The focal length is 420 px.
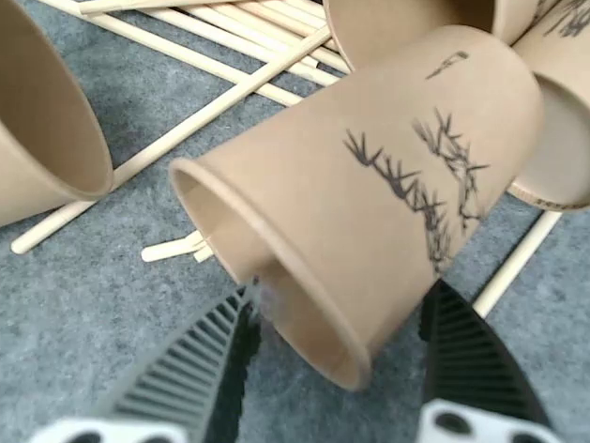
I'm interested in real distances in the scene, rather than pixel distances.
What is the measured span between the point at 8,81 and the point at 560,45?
0.17 m

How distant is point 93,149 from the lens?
0.15 metres

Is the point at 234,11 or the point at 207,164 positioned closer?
the point at 207,164

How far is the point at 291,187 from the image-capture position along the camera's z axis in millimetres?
85

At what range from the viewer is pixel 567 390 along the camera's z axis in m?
0.15

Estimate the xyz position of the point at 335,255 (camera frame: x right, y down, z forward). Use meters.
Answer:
(0.008, 0.007, 0.084)

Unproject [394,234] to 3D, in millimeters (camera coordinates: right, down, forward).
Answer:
(22, 3, 92)

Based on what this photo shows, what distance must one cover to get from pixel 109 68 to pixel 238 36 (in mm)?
56

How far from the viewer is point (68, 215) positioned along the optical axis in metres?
0.16

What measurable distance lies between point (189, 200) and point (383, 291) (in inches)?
2.54

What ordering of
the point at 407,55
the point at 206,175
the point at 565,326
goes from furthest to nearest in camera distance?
the point at 565,326 → the point at 407,55 → the point at 206,175

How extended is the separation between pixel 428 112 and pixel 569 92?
47 mm

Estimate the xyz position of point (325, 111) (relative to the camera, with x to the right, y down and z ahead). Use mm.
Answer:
(7, -26, 98)

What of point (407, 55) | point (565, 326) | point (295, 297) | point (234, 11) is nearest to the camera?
point (407, 55)

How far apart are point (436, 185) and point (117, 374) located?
0.404ft

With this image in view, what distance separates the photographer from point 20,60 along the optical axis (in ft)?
0.48

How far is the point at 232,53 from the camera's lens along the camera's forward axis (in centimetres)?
18.4

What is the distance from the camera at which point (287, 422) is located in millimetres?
145

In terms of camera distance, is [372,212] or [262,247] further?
[262,247]

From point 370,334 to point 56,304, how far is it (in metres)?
0.12

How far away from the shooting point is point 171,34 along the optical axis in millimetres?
184

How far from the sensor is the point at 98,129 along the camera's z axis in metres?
0.16

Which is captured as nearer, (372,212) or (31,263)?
(372,212)
